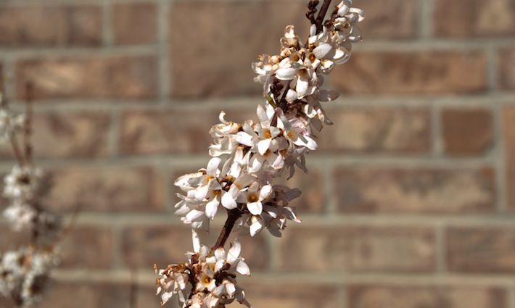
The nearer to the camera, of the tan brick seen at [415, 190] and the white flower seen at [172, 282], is the white flower.
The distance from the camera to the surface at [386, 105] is 125 cm.
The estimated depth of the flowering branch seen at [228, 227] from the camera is 56 cm.
